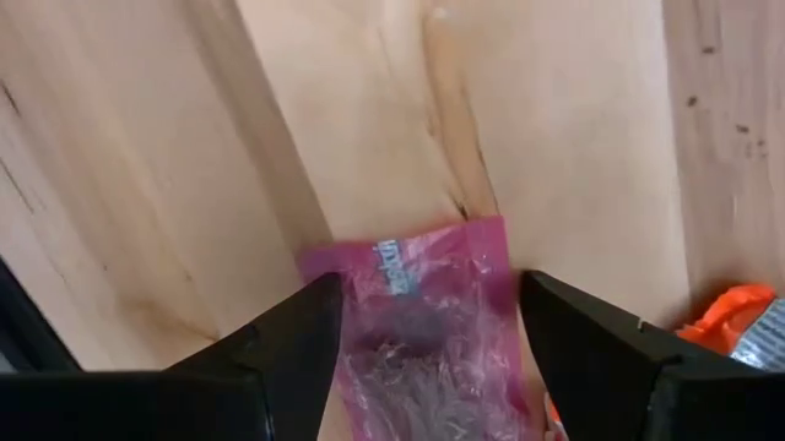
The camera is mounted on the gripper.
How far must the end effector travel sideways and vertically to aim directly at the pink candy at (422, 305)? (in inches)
Left 0.2 inches and down 0.1 inches.
